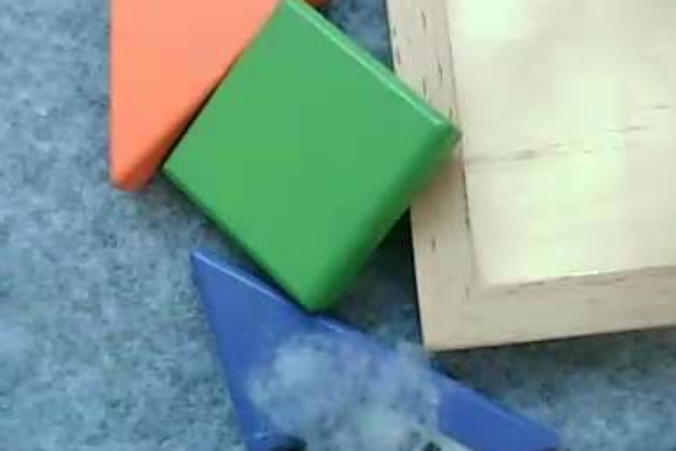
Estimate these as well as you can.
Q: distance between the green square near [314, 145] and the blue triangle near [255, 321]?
roughly 2.8 cm
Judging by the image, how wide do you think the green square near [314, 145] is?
roughly 3.6 cm
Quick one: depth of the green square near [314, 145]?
roughly 11.9 cm
